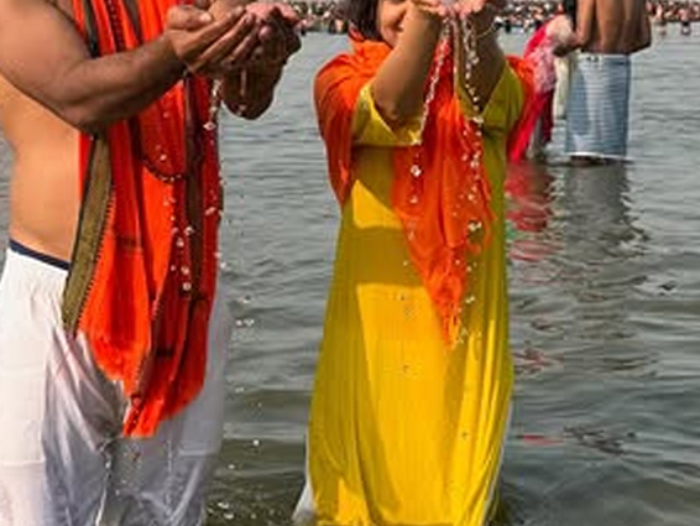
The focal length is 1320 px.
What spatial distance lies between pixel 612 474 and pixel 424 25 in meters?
1.89

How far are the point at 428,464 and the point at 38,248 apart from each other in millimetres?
1072

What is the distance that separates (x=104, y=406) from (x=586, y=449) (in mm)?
1943

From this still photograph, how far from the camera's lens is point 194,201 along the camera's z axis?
9.71 feet

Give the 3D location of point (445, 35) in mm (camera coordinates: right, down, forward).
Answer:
(224, -531, 3053)

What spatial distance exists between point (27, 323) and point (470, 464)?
110 centimetres

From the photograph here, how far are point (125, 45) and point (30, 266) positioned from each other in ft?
1.72

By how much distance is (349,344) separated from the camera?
3.27m

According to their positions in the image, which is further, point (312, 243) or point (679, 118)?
point (679, 118)

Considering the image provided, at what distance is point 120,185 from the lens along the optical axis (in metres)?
2.81

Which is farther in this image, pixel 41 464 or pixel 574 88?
pixel 574 88

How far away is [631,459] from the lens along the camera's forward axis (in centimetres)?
427

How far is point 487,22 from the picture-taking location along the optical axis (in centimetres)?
280

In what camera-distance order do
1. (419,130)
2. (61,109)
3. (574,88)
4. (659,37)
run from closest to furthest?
(61,109), (419,130), (574,88), (659,37)

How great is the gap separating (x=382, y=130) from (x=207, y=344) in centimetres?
64

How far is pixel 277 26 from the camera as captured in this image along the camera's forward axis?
2527mm

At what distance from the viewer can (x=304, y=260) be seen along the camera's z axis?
7564 mm

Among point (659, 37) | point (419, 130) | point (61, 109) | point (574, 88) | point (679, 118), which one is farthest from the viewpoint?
point (659, 37)

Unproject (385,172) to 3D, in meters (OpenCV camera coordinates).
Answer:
(0.09, -0.22, 3.17)

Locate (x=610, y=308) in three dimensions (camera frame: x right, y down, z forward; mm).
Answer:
(1218, 212, 6178)

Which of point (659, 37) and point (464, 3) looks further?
point (659, 37)

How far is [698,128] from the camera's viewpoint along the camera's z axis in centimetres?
1489

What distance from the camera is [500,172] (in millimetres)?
3266
